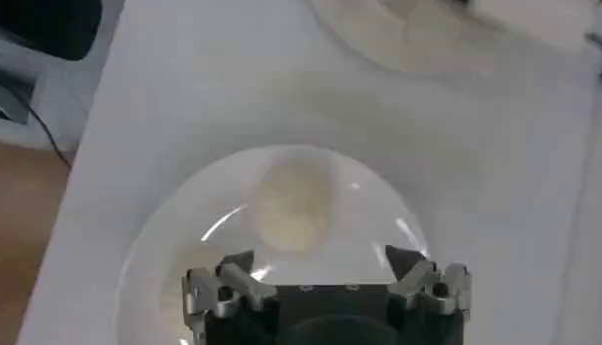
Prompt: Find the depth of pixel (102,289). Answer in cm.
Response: Approximately 29.4 cm.

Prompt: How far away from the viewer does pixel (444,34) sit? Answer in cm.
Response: Approximately 22.8 cm.

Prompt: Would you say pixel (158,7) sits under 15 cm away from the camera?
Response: No.

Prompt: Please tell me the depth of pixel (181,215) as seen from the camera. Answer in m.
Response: Approximately 0.295 m.

